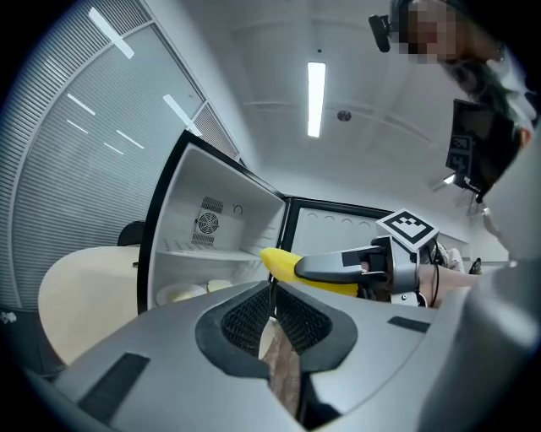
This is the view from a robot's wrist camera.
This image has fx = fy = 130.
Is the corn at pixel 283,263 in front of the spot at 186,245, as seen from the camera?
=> Yep.
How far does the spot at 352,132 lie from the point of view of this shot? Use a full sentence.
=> The spot at 352,132 lies at roughly 2.293 m from the camera.
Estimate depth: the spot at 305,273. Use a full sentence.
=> The spot at 305,273 appears at a camera distance of 0.138 m.
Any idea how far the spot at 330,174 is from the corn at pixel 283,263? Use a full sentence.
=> Measured in 3D, the distance from the spot at 330,174 to the corn at pixel 283,263 is 3.193 m.
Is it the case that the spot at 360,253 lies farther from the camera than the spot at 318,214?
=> Nope.
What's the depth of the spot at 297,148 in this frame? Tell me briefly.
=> The scene depth at the spot at 297,148 is 3.167 m.
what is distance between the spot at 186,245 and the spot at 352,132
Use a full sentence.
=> The direct distance between the spot at 186,245 and the spot at 352,132 works out to 3.465 m.
